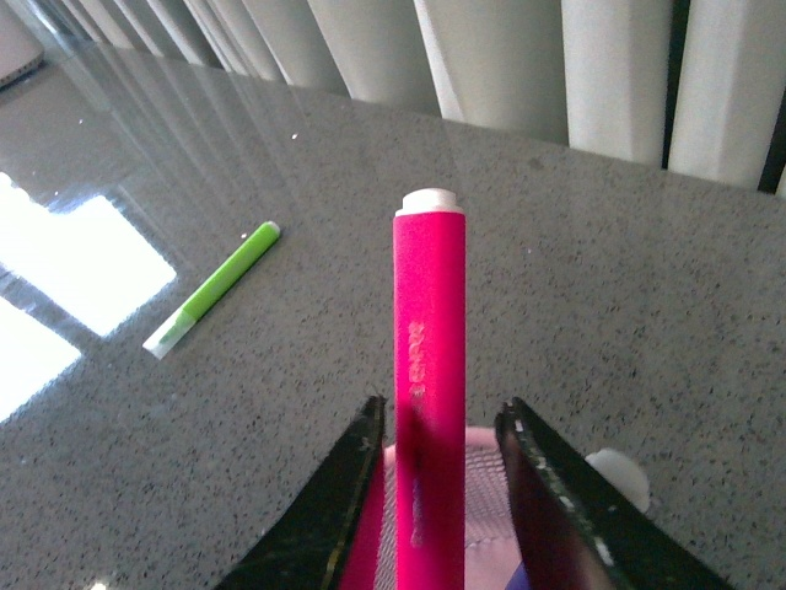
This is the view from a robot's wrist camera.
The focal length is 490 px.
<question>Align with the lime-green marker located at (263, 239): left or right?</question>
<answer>Left</answer>
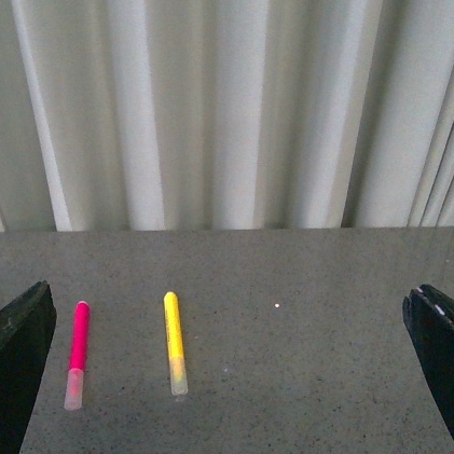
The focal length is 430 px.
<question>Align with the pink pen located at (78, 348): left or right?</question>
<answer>Left</answer>
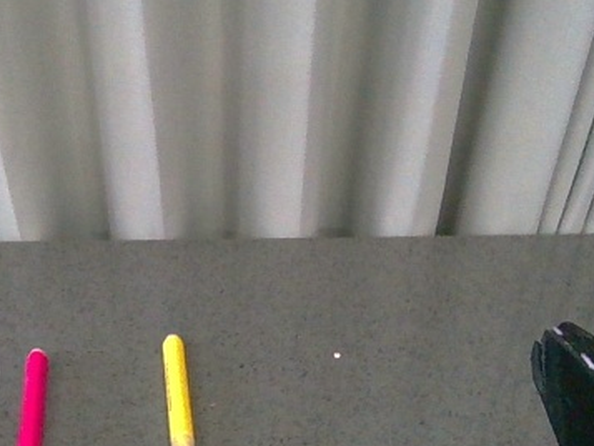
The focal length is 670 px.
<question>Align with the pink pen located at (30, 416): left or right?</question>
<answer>Left</answer>
